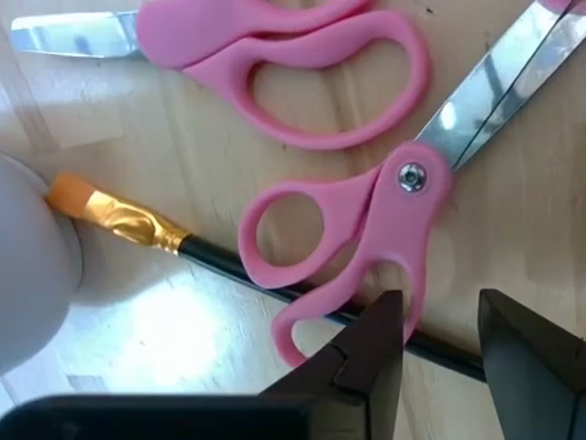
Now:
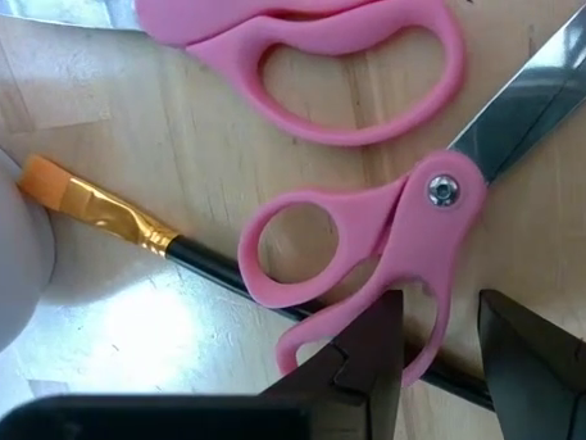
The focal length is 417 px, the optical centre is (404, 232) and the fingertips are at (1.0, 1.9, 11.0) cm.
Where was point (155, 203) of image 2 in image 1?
[167, 207]
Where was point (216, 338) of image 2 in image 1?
[229, 329]
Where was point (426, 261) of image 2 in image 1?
[400, 242]
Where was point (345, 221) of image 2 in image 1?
[328, 207]
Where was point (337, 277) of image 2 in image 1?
[325, 258]
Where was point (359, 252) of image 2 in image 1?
[342, 234]
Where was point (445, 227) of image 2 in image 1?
[415, 210]
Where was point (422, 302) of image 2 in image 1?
[400, 280]
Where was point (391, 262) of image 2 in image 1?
[370, 245]
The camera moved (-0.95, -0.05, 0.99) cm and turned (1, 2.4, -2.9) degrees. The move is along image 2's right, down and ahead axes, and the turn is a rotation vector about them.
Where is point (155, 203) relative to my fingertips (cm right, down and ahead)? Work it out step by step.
In image 1: (167, 207)
Lens distortion: small, but the parallax is too slight for a reliable depth
Estimated depth ≈ 12.4 cm
Right of the camera = (x - centre x) × depth / focal length = (155 - 404) × 12.4 / 417 = -7.4 cm
Down from the camera = (y - centre y) × depth / focal length = (203 - 232) × 12.4 / 417 = -0.9 cm
Offset = (right, down, depth) - fingertips = (-7.4, -0.9, 12.4) - (1.0, 1.9, 11.0) = (-8.4, -2.8, 1.4) cm
Between the fingers? no
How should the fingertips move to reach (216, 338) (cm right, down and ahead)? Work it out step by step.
In image 1: (229, 329)
Lens distortion: small
Without the rotation = (229, 329) rotated by (-1, -2.4, 2.9) degrees = (202, 329)
Parallax in x = 202 - 216 = -14 px
Pixels from centre = 202 - 404 = -202 px
Depth = (focal length × move right - pixels from centre × move ahead) / parallax = (417 × (-0.95) - (-202) × 0.99) / (-14) = (-396.15 - (-199.98)) / (-14) = -196.17 / (-14) = 14.0 cm
Right of the camera = (x - centre x) × depth / focal length = (216 - 404) × 14.0 / 417 = -6.3 cm
Down from the camera = (y - centre y) × depth / focal length = (338 - 232) × 14.0 / 417 = 3.6 cm
Offset = (right, down, depth) - fingertips = (-6.3, 3.6, 14.0) - (1.0, 1.9, 11.0) = (-7.3, 1.7, 3.0) cm
Between the fingers? no
